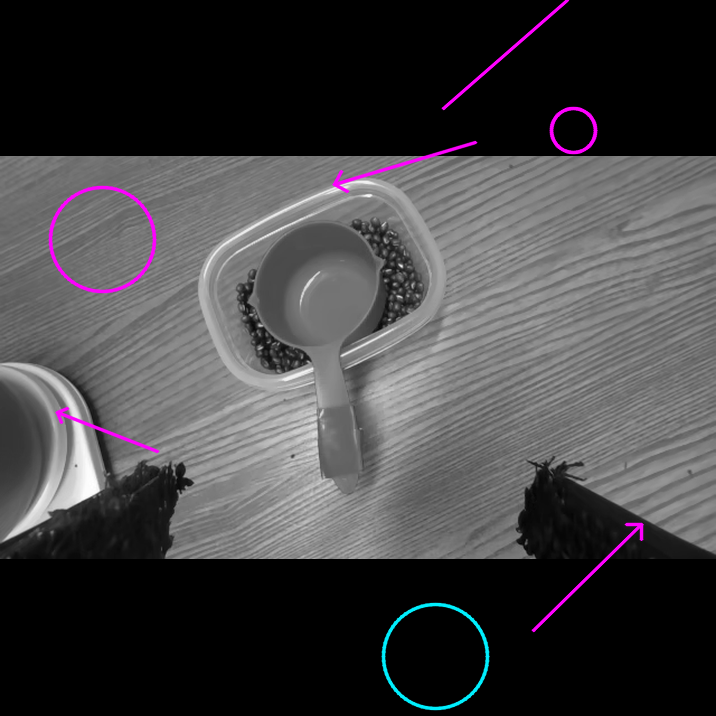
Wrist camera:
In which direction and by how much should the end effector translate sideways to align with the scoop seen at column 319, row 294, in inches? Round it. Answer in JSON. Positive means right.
{"right_in": -1}
